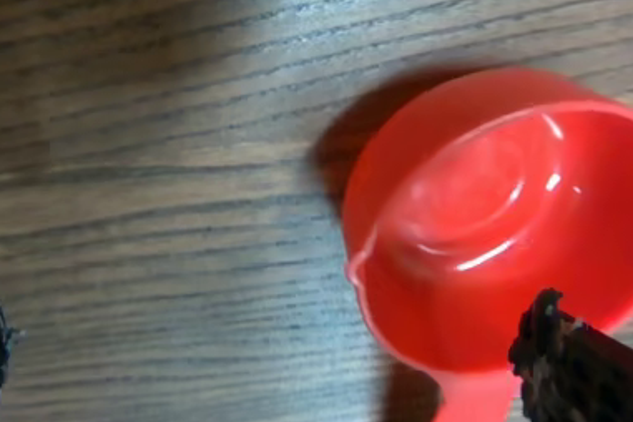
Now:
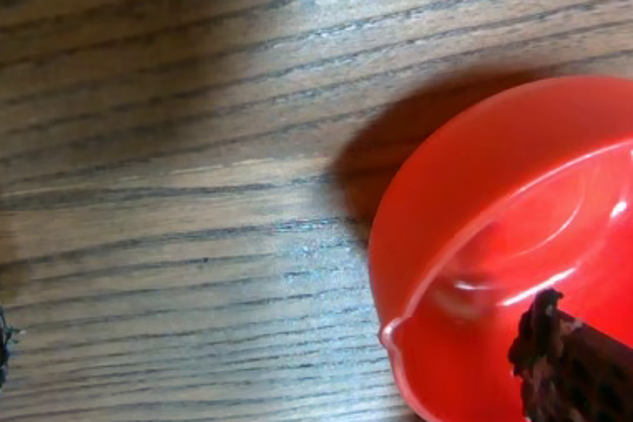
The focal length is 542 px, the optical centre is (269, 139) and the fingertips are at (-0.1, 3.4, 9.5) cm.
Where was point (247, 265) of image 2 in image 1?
[244, 234]
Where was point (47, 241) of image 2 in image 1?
[77, 212]
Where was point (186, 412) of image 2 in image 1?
[191, 369]
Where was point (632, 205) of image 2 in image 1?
[563, 178]
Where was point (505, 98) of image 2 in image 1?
[447, 86]
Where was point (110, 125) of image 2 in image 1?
[130, 114]
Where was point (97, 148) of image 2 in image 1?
[120, 133]
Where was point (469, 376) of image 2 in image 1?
[429, 324]
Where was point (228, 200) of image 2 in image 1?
[228, 177]
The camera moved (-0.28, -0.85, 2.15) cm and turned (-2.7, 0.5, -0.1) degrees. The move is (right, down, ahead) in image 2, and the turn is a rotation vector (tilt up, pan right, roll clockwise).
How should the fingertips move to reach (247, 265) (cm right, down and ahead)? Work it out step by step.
Same point in image 1: (244, 234)
Lens distortion: small
Corrected for the turn = (244, 234) rotated by (2.7, -0.5, 0.1) degrees = (239, 208)
Disparity in y = 208 − 265 = -57 px
Pixels from centre = 208 − 139 = 69 px
Depth = (focal length × move down − pixels from centre × move ahead) / disparity = (542 × (-0.85) − 69 × 2.15) / (-57) = (-460.7 − 148.35) / (-57) = -609.05 / (-57) = 10.7 cm
Right of the camera = (x − centre x) × depth / focal length = (247 − 269) × 10.7 / 542 = -0.4 cm
Down from the camera = (y − centre y) × depth / focal length = (265 − 139) × 10.7 / 542 = 2.5 cm
Offset = (right, down, depth) − fingertips = (-0.4, 2.5, 10.7) − (-0.1, 3.4, 9.5) = (-0.3, -0.9, 1.2) cm
Would the fingertips close on that exact spot? maybe
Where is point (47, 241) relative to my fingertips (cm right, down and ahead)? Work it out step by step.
Same point in image 1: (77, 212)
Lens distortion: small
Corrected for the turn = (77, 212) rotated by (2.7, -0.5, 0.1) degrees = (73, 186)
Disparity in y = 186 − 241 = -55 px
Pixels from centre = 186 − 139 = 47 px
Depth = (focal length × move down − pixels from centre × move ahead) / disparity = (542 × (-0.85) − 47 × 2.15) / (-55) = (-460.7 − 101.05) / (-55) = -561.75 / (-55) = 10.2 cm
Right of the camera = (x − centre x) × depth / focal length = (47 − 269) × 10.2 / 542 = -4.2 cm
Down from the camera = (y − centre y) × depth / focal length = (241 − 139) × 10.2 / 542 = 1.9 cm
Offset = (right, down, depth) − fingertips = (-4.2, 1.9, 10.2) − (-0.1, 3.4, 9.5) = (-4.1, -1.5, 0.7) cm
Would the fingertips close on that exact spot? maybe
